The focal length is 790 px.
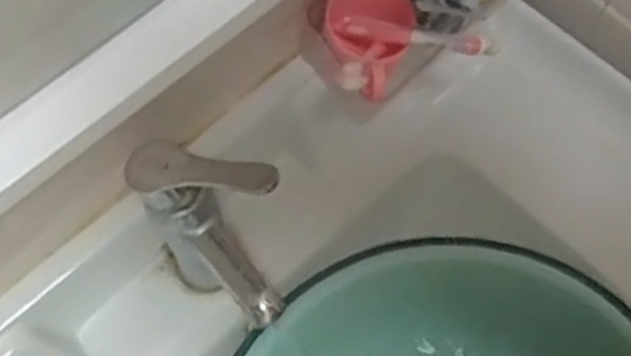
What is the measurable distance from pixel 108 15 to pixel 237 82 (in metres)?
0.317

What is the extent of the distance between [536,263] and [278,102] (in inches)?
10.78

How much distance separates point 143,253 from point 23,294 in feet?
0.349

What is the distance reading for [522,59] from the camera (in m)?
0.780

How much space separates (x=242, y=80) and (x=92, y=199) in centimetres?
16.3

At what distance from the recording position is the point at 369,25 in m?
0.677

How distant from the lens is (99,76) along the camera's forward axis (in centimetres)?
39.9

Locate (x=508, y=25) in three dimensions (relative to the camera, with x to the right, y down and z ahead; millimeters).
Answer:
(191, -150, 777)

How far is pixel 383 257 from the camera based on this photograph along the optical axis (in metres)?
0.612

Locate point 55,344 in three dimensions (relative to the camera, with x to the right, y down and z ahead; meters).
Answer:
(-0.211, 0.136, 0.656)

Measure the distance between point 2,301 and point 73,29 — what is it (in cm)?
34.6

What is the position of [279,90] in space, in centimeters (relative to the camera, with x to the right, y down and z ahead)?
(-3.2, -7.9, 72.2)

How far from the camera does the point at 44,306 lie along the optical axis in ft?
2.242

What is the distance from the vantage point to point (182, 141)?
2.259 feet

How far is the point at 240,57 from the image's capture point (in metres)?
0.698

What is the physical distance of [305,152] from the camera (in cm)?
74.9

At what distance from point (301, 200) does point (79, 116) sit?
1.221ft

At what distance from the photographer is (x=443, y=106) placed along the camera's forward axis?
2.600 feet
